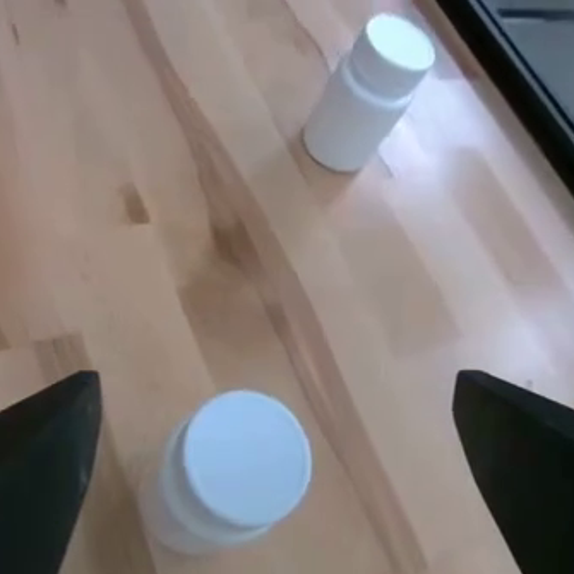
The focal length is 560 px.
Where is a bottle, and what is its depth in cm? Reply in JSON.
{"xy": [382, 69], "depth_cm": 24.8}
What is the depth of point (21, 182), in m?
0.245
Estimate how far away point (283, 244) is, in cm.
27.1
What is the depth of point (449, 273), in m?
0.293
